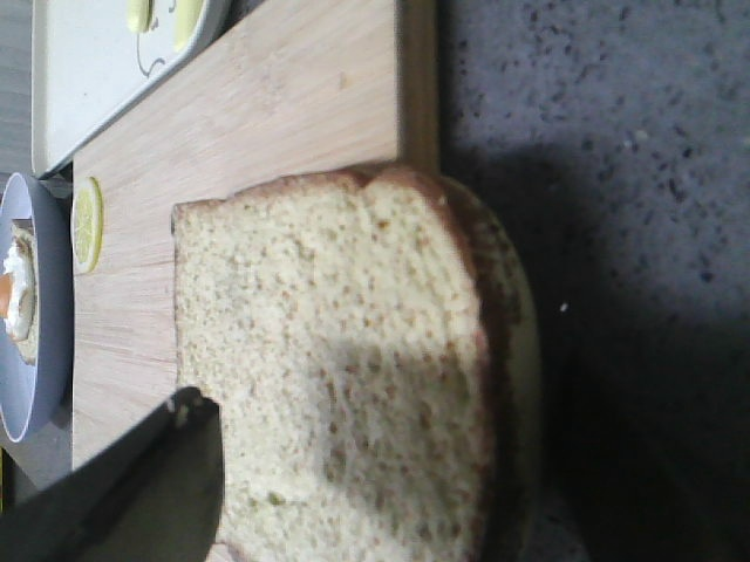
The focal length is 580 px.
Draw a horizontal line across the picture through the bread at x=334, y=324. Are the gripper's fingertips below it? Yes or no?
yes

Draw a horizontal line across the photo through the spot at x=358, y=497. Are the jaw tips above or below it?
above

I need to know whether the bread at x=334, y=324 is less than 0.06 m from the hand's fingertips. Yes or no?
yes

